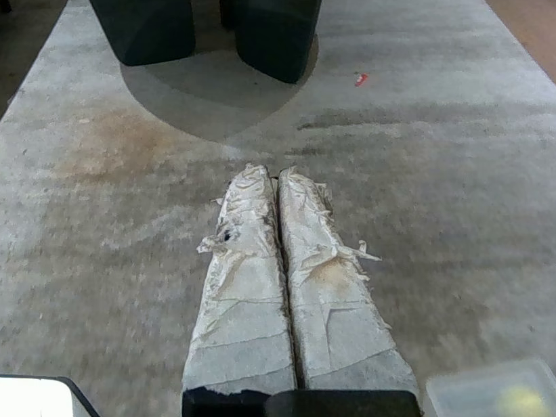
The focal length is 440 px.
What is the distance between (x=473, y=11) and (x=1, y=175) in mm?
1553

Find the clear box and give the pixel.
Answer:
(481,386)

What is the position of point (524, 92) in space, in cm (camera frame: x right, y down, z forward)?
(65.4, -31.0, 122.7)

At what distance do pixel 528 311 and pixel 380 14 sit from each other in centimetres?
111.7

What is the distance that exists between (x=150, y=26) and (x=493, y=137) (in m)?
0.95

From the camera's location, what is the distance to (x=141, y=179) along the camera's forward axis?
98.7 cm

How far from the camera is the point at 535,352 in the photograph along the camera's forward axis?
2.447 ft

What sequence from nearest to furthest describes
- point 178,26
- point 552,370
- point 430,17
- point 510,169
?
1. point 552,370
2. point 510,169
3. point 178,26
4. point 430,17

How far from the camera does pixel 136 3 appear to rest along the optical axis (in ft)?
3.74

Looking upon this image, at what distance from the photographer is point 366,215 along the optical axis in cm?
92.4

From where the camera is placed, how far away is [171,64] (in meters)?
1.30

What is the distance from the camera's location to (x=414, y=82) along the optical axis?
1.25m

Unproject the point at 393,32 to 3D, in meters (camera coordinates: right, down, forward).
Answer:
(0.368, -0.564, 1.439)

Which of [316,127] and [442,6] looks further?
[442,6]

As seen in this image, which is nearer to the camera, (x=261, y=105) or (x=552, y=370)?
(x=552, y=370)

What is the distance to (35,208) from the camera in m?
0.93

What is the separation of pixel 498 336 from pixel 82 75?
1.24 m

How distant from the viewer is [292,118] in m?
1.13
